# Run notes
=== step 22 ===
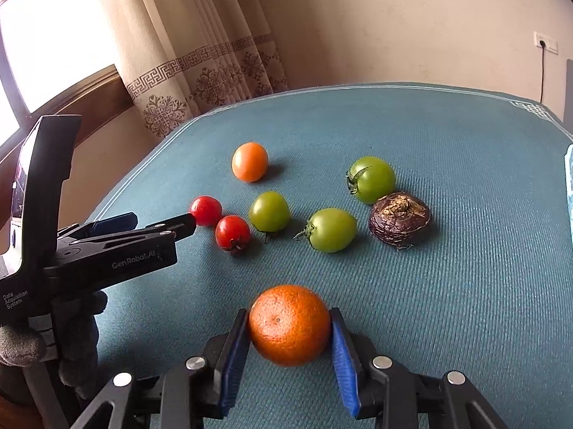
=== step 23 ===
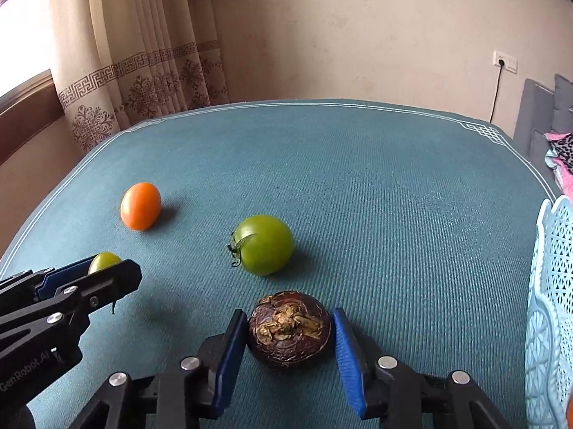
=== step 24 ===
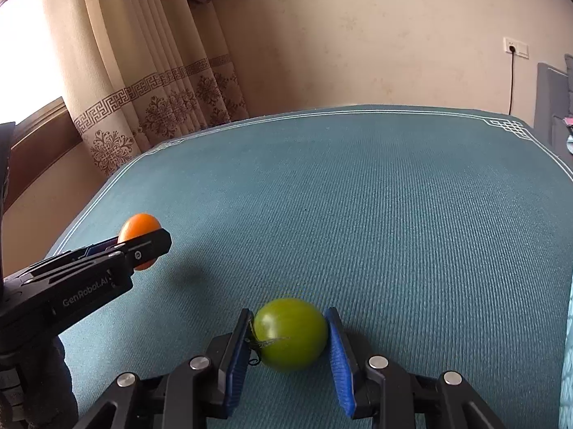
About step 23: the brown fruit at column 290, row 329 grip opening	1.4 in
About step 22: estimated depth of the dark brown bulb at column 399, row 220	5.4 in
